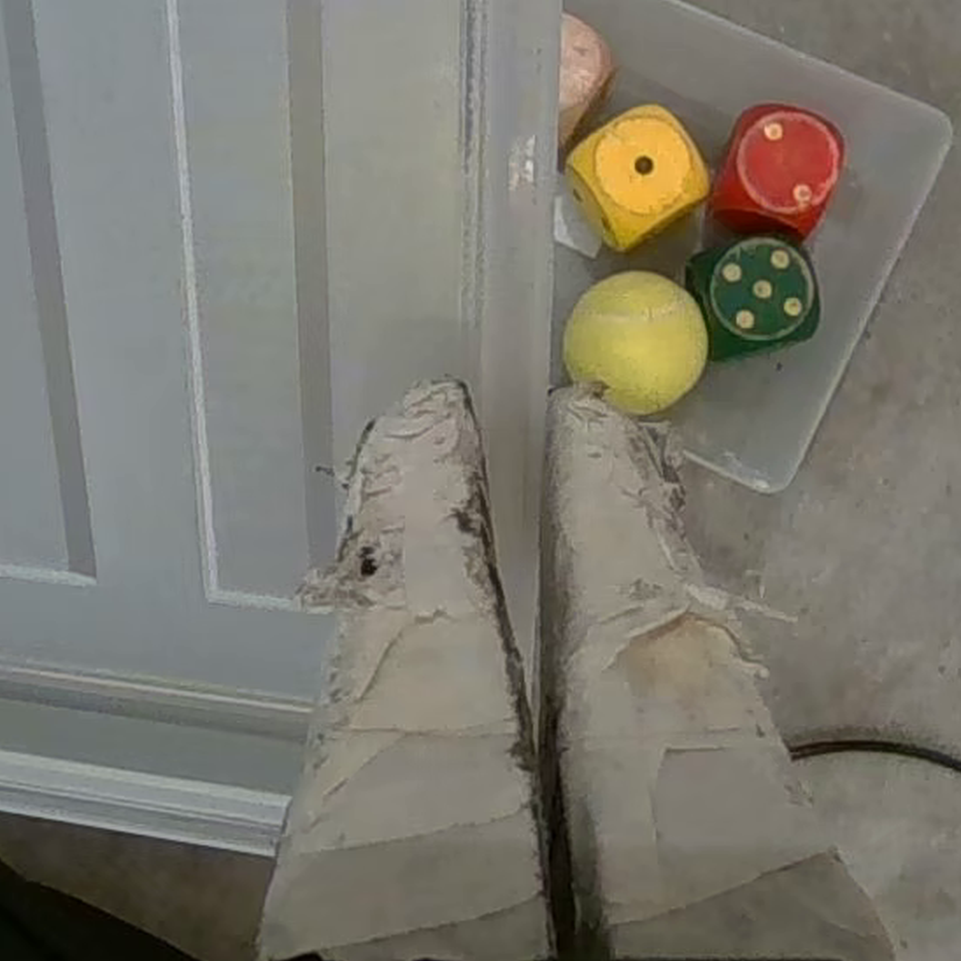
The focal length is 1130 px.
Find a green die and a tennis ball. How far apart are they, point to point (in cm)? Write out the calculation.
Green die: at (754, 295), depth ≈ 50.0 cm
Tennis ball: at (633, 341), depth ≈ 50.0 cm
Difference in the image plane ≈ 5.8 cm
Depth difference = 50.0 - 50.0 = 0.0 cm
Total distance = √(difference in the image plane² + depth difference²) = √(5.8² + 0.0²) = 5.8 cm
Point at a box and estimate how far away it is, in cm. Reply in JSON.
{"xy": [861, 295], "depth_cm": 48.0}
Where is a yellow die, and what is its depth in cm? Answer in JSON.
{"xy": [639, 174], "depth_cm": 50.5}
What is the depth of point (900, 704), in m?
0.551
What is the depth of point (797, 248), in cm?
51.1
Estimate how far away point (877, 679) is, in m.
0.551
